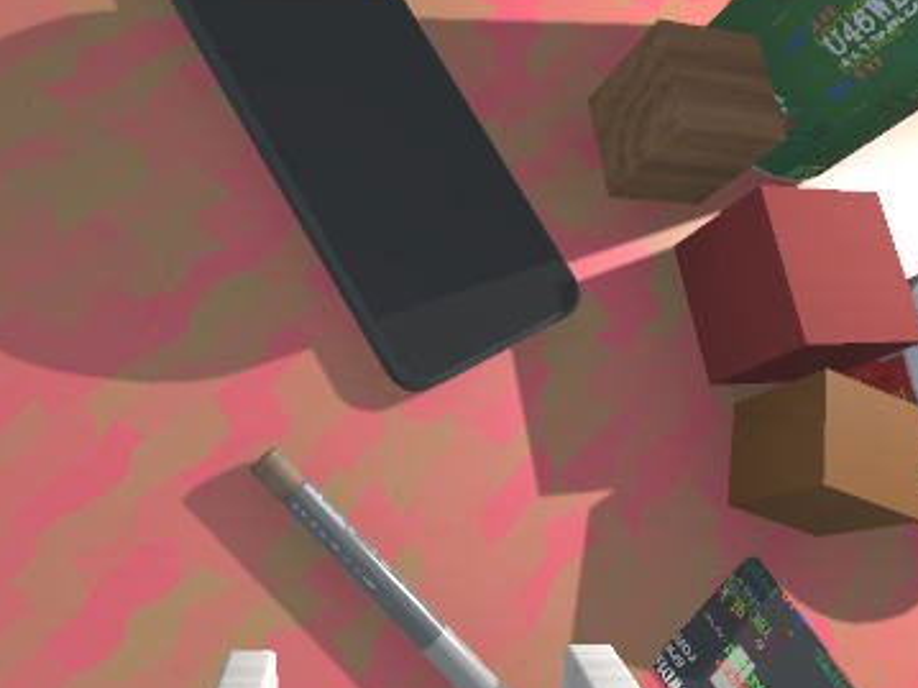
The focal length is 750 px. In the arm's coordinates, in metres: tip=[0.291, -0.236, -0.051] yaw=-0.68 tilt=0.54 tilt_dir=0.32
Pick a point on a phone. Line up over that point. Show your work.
Phone: at (374, 152)
Spot straight below the gripper: (369, 673)
Gap right in the picture ~ 0.003 m
Gap up in the picture ~ 0.150 m
Picture right, in the arm's axes = (cos(yaw), sin(yaw)) = (cos(-0.68), sin(-0.68)) = (0.778, -0.629)
Picture up, in the arm's axes = (-sin(yaw), cos(yaw)) = (0.629, 0.778)
Move = gap right * picture right + gap up * picture up = 0.003 * (0.778, -0.629) + 0.150 * (0.629, 0.778) = (0.097, 0.115) m
Target = tip + move = (0.291, -0.236) + (0.097, 0.115) = (0.388, -0.121) m
Distance to move = sqrt(0.097**2 + 0.115**2) = 0.150 m
Lined up before moving (within 0.02 m)? 0.150 >= 0.02, so no
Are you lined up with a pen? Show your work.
Pen: at (420, 622)
Spot straight below the gripper: (369, 673)
Gap right in the picture ~ 0.012 m
Gap up in the picture ~ 0.012 m
Picture right, in the arm's axes = (cos(yaw), sin(yaw)) = (cos(-0.68), sin(-0.68)) = (0.778, -0.629)
Picture up, in the arm's axes = (-sin(yaw), cos(yaw)) = (0.629, 0.778)
Move = gap right * picture right + gap up * picture up = 0.012 * (0.778, -0.629) + 0.012 * (0.629, 0.778) = (0.017, 0.002) m
Target = tip + move = (0.291, -0.236) + (0.017, 0.002) = (0.308, -0.234) m
Distance to move = sqrt(0.017**2 + 0.002**2) = 0.017 m
Lined up (within 0.02 m)? 0.017 < 0.02, so yes
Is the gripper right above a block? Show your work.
Block: at (796, 285)
Spot straight below the gripper: (369, 673)
Gap right in the picture ~ 0.124 m
Gap up in the picture ~ 0.106 m
Picture right, in the arm's axes = (cos(yaw), sin(yaw)) = (cos(-0.68), sin(-0.68)) = (0.778, -0.629)
Picture up, in the arm's axes = (-sin(yaw), cos(yaw)) = (0.629, 0.778)
Move = gap right * picture right + gap up * picture up = 0.124 * (0.778, -0.629) + 0.106 * (0.629, 0.778) = (0.163, 0.004) m
Target = tip + move = (0.291, -0.236) + (0.163, 0.004) = (0.454, -0.232) m
Distance to move = sqrt(0.163**2 + 0.004**2) = 0.163 m
Lined up (within 0.02 m)? 0.163 >= 0.02, so no
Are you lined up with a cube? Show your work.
Cube: at (827, 456)
Spot straight below the gripper: (369, 673)
Gap right in the picture ~ 0.126 m
Gap up in the picture ~ 0.056 m
Picture right, in the arm's axes = (cos(yaw), sin(yaw)) = (cos(-0.68), sin(-0.68)) = (0.778, -0.629)
Picture up, in the arm's axes = (-sin(yaw), cos(yaw)) = (0.629, 0.778)
Move = gap right * picture right + gap up * picture up = 0.126 * (0.778, -0.629) + 0.056 * (0.629, 0.778) = (0.133, -0.036) m
Target = tip + move = (0.291, -0.236) + (0.133, -0.036) = (0.424, -0.272) m
Distance to move = sqrt(0.133**2 + (-0.036)**2) = 0.138 m
Lined up (within 0.02 m)? 0.138 >= 0.02, so no
